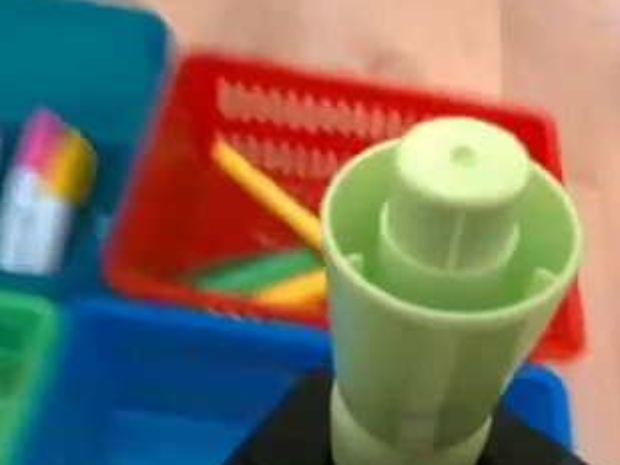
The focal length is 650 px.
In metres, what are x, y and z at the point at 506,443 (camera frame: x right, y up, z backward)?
(0.023, -0.025, -0.075)

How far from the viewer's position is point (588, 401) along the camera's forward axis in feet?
0.83

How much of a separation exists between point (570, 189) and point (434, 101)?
10.2cm

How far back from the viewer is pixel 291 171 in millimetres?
288

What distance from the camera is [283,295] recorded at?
245mm

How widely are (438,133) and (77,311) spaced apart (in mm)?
159

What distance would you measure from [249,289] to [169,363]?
0.170 ft

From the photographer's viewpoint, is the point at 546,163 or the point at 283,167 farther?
the point at 283,167

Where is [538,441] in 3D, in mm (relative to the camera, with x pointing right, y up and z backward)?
(27, -25, -76)

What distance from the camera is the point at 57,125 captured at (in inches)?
11.17

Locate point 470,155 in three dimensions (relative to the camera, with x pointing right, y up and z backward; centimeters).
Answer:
(1.2, 0.6, -5.0)

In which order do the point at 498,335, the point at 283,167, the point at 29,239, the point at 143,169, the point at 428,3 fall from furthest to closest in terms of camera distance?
the point at 428,3, the point at 283,167, the point at 29,239, the point at 143,169, the point at 498,335

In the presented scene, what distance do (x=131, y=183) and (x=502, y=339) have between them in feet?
0.58

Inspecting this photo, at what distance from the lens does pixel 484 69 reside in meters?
0.37

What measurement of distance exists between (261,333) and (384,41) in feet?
0.76

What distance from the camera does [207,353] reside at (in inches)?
7.86

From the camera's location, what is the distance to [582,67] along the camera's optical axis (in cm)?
38.2

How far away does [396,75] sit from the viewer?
0.35 meters

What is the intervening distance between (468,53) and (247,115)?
0.534 feet

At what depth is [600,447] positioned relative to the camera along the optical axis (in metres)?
0.24

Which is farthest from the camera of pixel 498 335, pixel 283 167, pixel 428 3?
pixel 428 3

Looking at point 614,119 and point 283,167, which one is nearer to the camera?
point 283,167

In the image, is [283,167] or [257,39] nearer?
[283,167]
